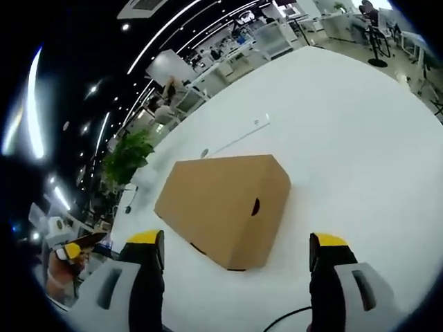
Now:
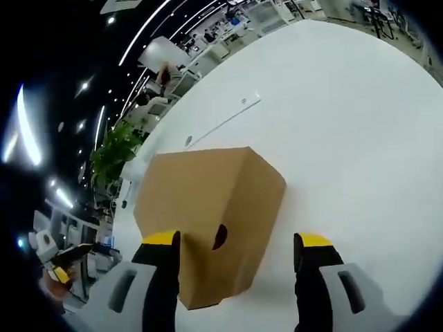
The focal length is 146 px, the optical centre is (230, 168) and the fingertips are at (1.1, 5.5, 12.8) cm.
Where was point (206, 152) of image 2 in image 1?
[231, 159]
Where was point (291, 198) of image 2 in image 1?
[295, 198]
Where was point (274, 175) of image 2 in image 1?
[287, 179]
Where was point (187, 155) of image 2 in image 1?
[211, 162]
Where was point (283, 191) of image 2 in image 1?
[290, 191]
